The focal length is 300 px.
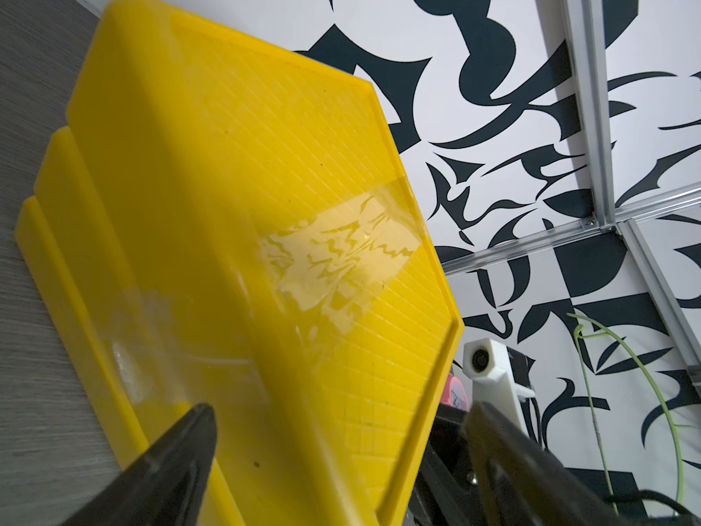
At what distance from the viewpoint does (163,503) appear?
7.2 cm

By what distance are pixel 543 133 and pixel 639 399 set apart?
53.0cm

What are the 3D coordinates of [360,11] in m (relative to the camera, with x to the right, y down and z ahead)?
(0.011, -0.281, 0.348)

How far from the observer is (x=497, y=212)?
2.365ft

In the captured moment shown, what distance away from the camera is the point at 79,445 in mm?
210

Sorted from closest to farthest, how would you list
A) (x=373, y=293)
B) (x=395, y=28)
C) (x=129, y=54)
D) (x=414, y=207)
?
(x=129, y=54) → (x=373, y=293) → (x=414, y=207) → (x=395, y=28)

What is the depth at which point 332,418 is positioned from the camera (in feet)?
0.371

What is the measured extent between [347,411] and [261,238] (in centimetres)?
7.2

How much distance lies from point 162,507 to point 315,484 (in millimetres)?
49

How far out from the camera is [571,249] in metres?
0.772

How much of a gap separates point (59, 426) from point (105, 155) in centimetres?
20.1

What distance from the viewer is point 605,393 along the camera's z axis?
0.660 meters

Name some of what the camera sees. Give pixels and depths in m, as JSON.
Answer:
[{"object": "yellow cabinet", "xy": [271, 180], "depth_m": 0.122}]

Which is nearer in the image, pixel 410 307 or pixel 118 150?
pixel 118 150

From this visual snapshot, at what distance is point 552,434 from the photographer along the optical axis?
0.693 meters

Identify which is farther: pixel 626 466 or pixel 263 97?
pixel 626 466

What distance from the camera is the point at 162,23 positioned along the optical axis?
0.100 meters

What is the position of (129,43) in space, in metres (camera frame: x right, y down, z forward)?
(-0.076, -0.070, 0.096)
